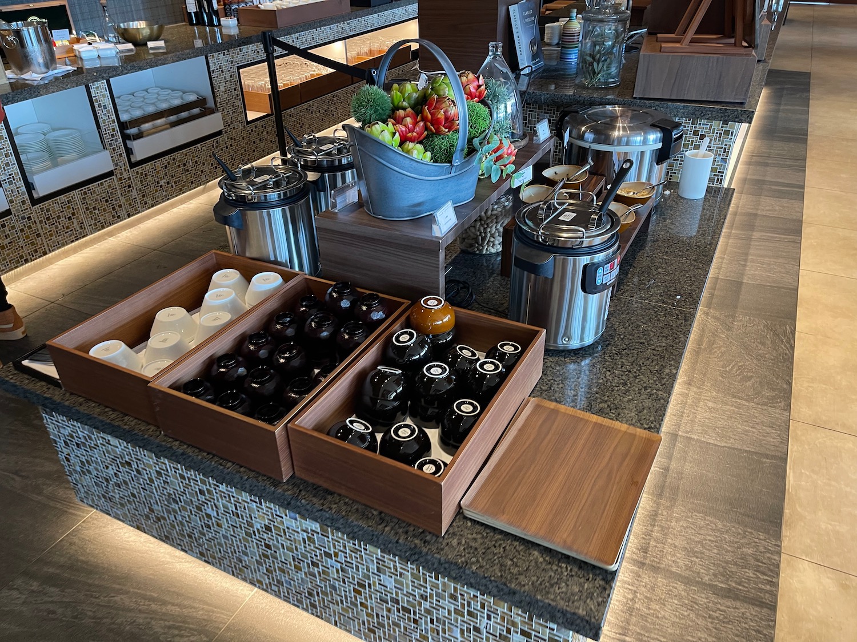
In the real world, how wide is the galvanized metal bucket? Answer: For the galvanized metal bucket, the width is 0.42 m.
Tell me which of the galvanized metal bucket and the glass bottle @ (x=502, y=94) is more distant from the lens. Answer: Between the glass bottle @ (x=502, y=94) and the galvanized metal bucket, the one that lies farther from the camera is the glass bottle.
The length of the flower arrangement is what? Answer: The true length of the flower arrangement, not its pixel size, is 0.40 m.
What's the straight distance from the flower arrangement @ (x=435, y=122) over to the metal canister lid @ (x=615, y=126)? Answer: Taking depth into account, the flower arrangement @ (x=435, y=122) and the metal canister lid @ (x=615, y=126) are 0.91 m apart.
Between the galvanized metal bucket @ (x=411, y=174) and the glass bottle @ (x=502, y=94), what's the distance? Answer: Measured point to point, the galvanized metal bucket @ (x=411, y=174) and the glass bottle @ (x=502, y=94) are 0.53 m apart.
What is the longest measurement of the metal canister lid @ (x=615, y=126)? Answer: At full length, the metal canister lid @ (x=615, y=126) measures close to 0.31 m.
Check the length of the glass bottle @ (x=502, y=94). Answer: Physically, the glass bottle @ (x=502, y=94) is about 0.28 m in length.
